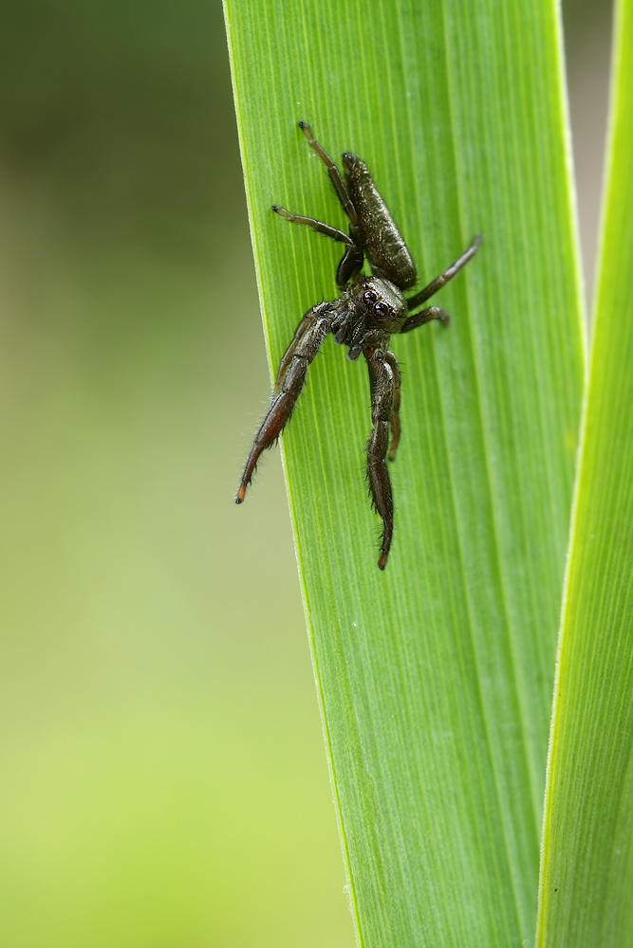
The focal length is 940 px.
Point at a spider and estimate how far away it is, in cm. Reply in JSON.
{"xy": [357, 322], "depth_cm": 4.4}
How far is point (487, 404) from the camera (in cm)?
4.0
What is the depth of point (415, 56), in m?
0.037
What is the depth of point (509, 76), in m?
0.038
